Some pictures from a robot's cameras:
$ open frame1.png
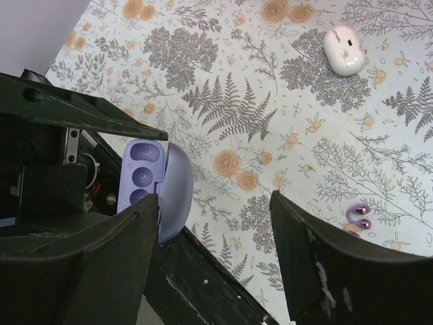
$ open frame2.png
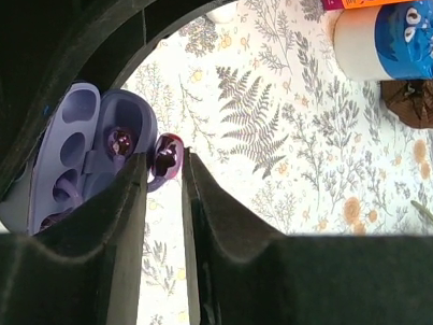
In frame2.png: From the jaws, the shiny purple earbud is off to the left as seen in the photo.
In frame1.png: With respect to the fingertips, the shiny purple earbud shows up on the right side of the frame.
